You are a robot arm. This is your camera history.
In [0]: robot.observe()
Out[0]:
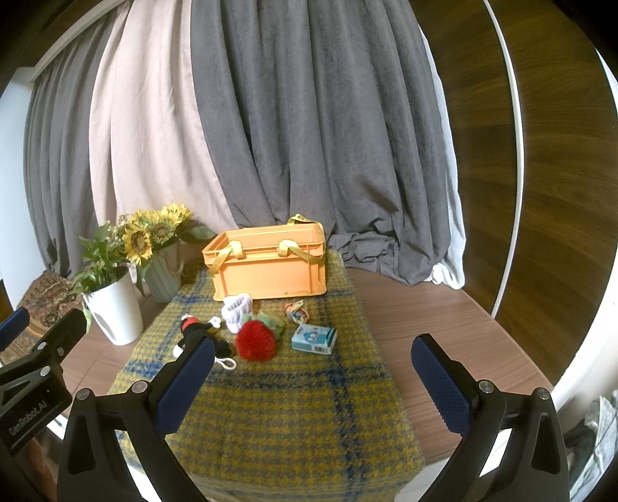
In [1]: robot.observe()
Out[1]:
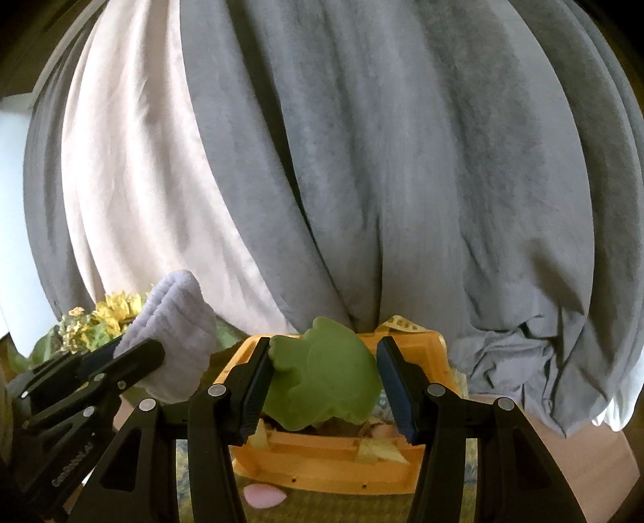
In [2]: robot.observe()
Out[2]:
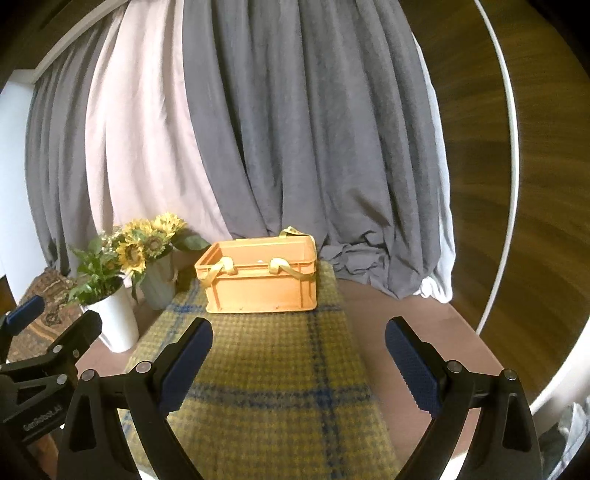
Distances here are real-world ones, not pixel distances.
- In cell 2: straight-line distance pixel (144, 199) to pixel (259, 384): 25 inches
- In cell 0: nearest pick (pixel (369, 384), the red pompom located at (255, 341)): pixel (369, 384)
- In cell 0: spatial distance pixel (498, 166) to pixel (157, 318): 35 inches
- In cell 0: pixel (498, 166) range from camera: 15 inches
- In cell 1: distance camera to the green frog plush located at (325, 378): 4 inches
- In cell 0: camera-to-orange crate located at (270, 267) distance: 22 inches
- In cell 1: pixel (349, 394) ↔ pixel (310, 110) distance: 11 inches
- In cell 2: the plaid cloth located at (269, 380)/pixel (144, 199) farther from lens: pixel (144, 199)
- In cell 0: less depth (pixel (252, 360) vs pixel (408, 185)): pixel (252, 360)
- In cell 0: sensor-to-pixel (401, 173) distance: 22 inches
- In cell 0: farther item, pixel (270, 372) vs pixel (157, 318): pixel (157, 318)
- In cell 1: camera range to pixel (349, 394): 4 inches
